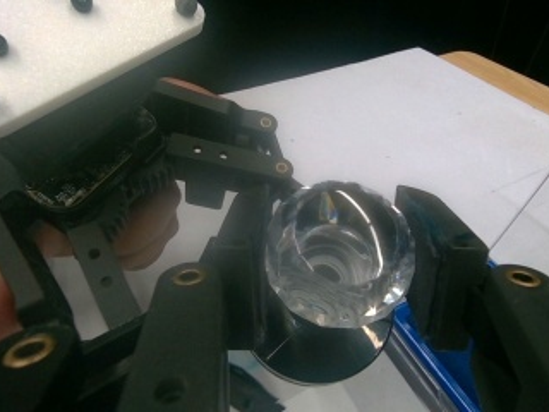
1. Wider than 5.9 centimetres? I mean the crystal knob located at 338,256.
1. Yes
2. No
2
